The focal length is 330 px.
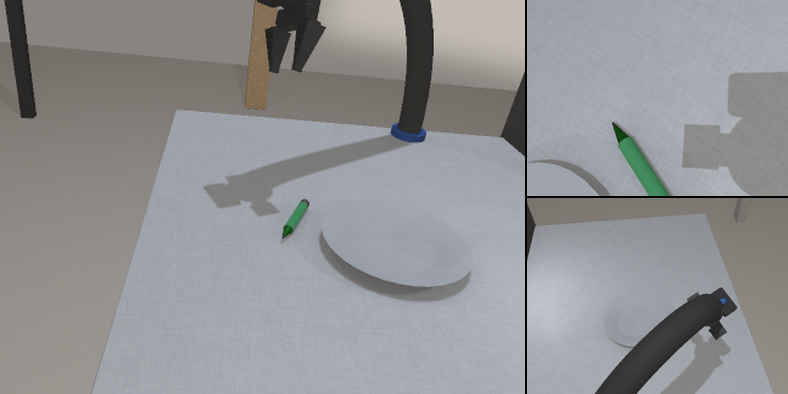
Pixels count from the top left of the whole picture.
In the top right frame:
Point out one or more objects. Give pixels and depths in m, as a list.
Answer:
- marker (649, 179): 0.346 m

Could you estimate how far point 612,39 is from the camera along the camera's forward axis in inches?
16.98

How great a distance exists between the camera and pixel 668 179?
356 millimetres

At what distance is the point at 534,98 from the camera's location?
0.460 metres

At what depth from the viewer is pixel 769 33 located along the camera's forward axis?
1.140 ft

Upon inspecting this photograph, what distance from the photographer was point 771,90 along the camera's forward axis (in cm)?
33.2

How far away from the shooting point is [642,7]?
0.425 m

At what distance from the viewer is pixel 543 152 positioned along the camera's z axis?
0.431 meters
